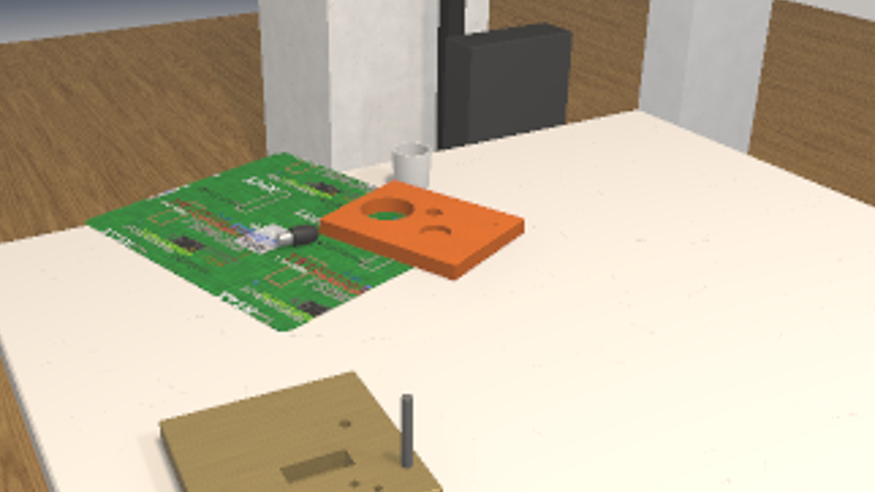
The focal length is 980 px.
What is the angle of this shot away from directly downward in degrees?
63
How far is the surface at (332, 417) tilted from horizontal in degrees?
2
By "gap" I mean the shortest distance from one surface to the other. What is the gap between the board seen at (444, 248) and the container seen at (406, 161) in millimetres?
9
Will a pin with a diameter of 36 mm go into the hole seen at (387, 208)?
yes
